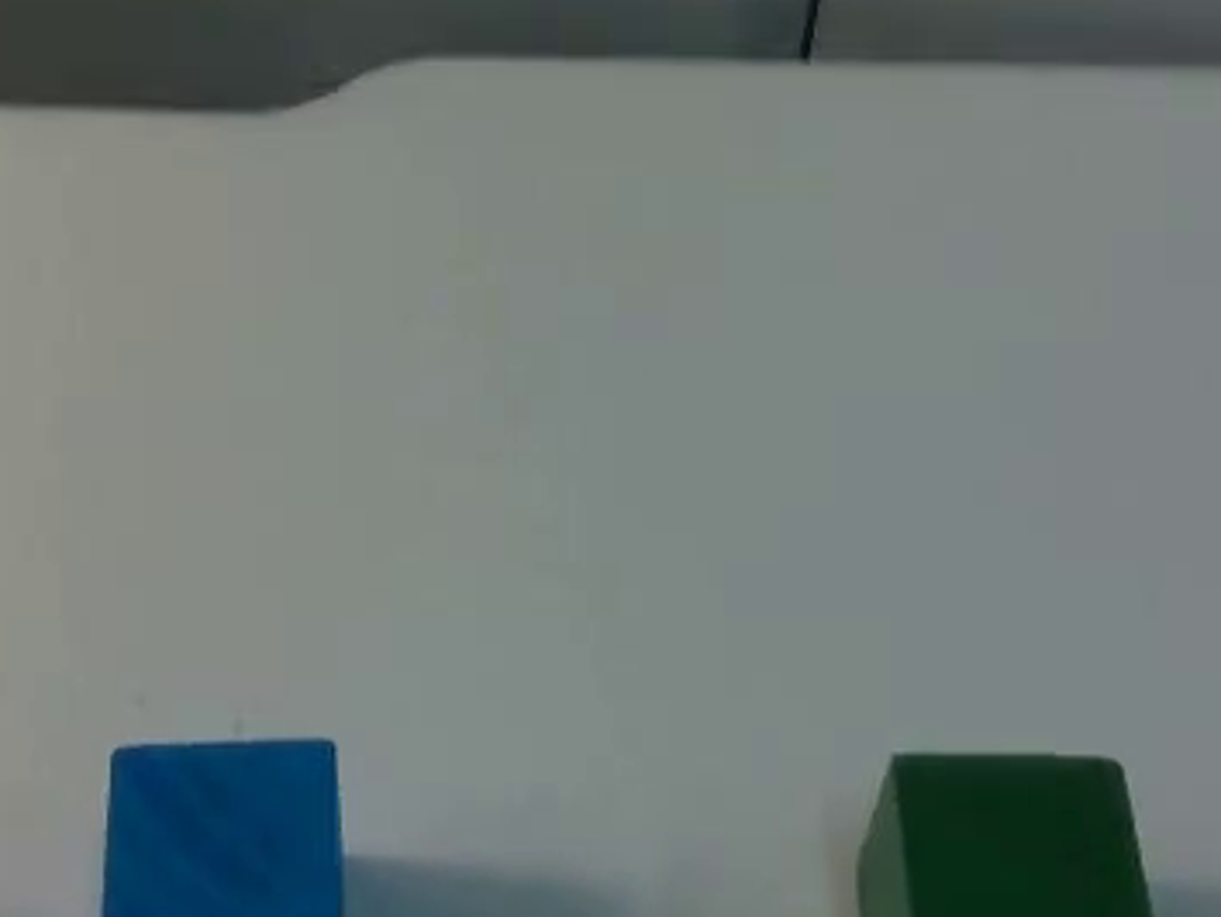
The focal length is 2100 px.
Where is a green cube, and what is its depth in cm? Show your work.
Pixel: (1005, 904)
Endpoints: (856, 902), (1149, 908)
Apparent size = √((1149 − 856)² + (908 − 902)²) = 293 px
Physical size ≈ 6.6 cm
Depth = focal length × physical size / apparent size = 2100 × 6.6 / 293 = 47.3 cm
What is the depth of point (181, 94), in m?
0.740
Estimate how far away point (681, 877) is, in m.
0.500
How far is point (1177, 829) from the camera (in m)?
0.506
